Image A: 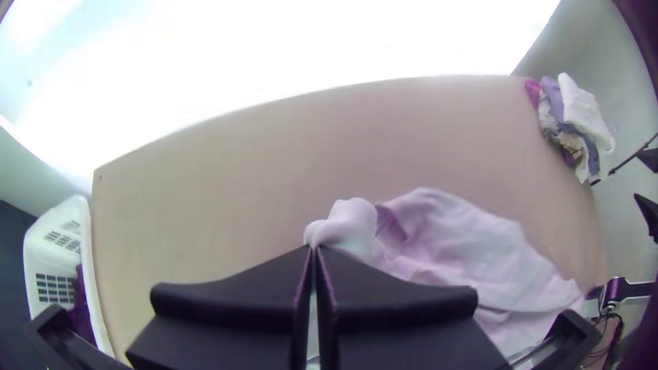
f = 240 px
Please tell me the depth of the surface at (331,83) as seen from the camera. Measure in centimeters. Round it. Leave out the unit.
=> 38
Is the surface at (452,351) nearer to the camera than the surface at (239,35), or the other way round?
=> surface at (452,351)
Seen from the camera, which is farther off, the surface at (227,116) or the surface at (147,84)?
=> surface at (147,84)
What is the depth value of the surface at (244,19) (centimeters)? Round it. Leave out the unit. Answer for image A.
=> 39
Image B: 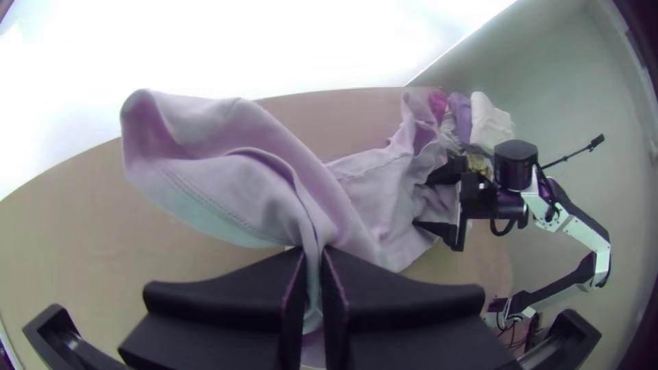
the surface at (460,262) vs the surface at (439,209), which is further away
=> surface at (460,262)
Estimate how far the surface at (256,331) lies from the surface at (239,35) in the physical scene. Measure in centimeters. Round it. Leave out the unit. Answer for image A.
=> 54
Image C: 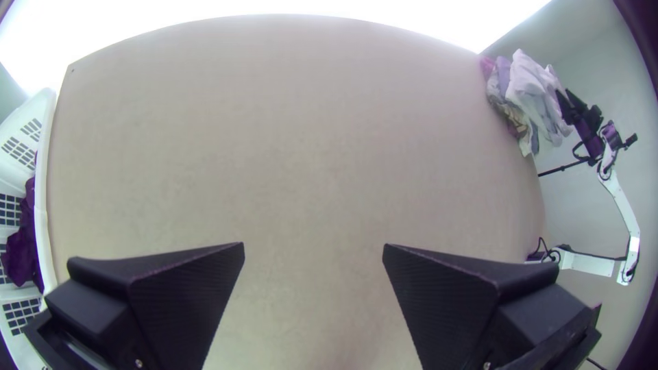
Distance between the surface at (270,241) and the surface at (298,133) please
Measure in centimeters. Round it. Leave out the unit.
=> 14
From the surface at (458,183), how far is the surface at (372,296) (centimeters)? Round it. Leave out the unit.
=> 26
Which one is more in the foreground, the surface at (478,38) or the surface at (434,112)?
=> surface at (434,112)
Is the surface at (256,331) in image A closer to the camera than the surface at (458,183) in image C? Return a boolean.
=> true
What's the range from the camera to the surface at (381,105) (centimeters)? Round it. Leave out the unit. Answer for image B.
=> 46
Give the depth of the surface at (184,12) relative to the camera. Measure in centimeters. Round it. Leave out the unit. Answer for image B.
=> 29
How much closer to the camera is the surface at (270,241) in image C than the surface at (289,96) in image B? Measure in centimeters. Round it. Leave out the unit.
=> 10
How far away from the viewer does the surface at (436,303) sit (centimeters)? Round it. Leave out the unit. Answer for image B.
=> 4
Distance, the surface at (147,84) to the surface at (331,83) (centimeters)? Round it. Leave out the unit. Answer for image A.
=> 42
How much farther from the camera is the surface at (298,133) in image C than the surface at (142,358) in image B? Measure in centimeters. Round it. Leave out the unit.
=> 27
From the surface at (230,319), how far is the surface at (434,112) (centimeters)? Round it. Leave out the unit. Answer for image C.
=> 47
